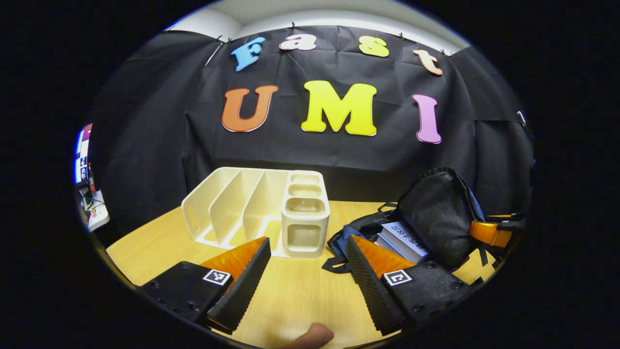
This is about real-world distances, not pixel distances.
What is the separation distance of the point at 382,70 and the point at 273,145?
28.38 inches

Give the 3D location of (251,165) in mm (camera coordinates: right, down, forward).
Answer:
(-277, -61, 694)

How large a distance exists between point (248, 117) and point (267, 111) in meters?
0.101

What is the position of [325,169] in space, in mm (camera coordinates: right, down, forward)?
(72, -36, 665)

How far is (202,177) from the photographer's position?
2.425 feet

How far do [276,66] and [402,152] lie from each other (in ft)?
2.687

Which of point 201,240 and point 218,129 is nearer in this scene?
point 201,240

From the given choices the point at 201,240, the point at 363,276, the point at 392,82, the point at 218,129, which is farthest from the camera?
the point at 218,129

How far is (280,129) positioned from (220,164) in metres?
0.376

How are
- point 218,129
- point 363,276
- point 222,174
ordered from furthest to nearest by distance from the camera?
point 218,129
point 222,174
point 363,276

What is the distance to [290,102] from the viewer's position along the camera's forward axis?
64.0cm

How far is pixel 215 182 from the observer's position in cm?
42.3

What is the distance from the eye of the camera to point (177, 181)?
648 millimetres

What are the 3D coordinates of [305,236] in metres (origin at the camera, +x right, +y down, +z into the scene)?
(-0.007, 0.136, 0.286)

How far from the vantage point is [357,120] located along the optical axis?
0.615 m

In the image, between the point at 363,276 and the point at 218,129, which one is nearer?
the point at 363,276

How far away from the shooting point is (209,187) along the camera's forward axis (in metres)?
0.383

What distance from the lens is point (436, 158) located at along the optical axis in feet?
1.884

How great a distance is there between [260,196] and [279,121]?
0.422 metres

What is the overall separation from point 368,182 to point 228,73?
104.5cm

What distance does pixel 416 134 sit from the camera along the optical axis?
57.1cm

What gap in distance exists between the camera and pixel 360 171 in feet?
2.151

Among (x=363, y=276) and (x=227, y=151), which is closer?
(x=363, y=276)
